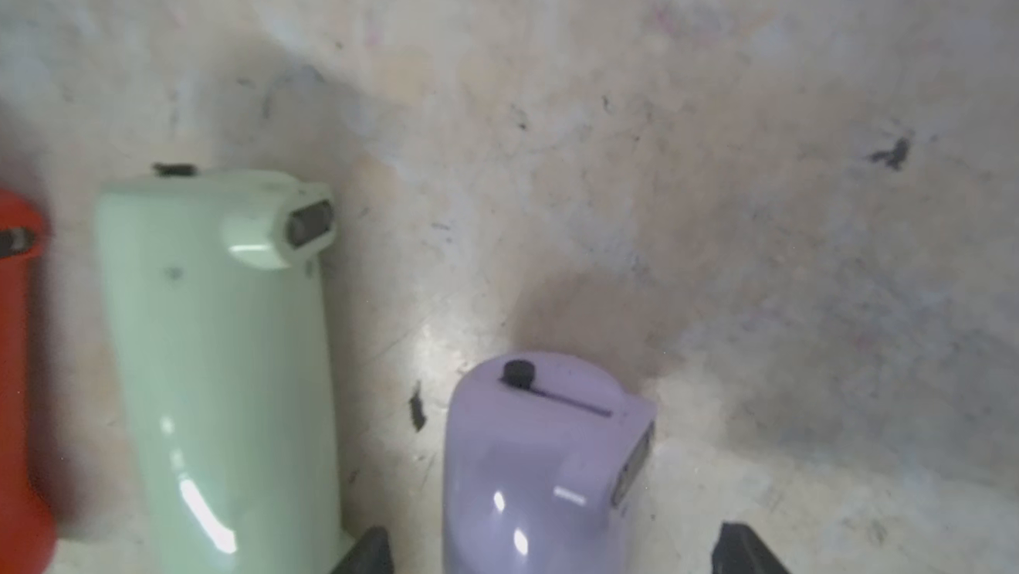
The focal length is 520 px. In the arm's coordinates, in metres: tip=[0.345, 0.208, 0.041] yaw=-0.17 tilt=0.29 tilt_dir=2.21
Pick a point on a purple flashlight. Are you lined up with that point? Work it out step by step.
Purple flashlight: pixel (533, 510)
Going straight down, the gripper lands at: (563, 538)
Gap right in the picture: about -0.003 m
Gap up in the picture: about 0.013 m
Picture right, in the arm's axes = (cos(yaw), sin(yaw)) = (cos(-0.17), sin(-0.17)) = (0.986, -0.169)
Picture up, in the arm's axes = (-sin(yaw), cos(yaw)) = (0.169, 0.986)
Move = gap right * picture right + gap up * picture up = -0.003 * (0.986, -0.169) + 0.013 * (0.169, 0.986) = (-0.001, 0.013) m
Goal = tip + move = (0.345, 0.208) + (-0.001, 0.013) = (0.344, 0.221) m
Length of the move = sqrt((-0.001)^2 + 0.013^2) = 0.013 m
Lined up (within 0.02 m)? 0.013 < 0.02, so yes
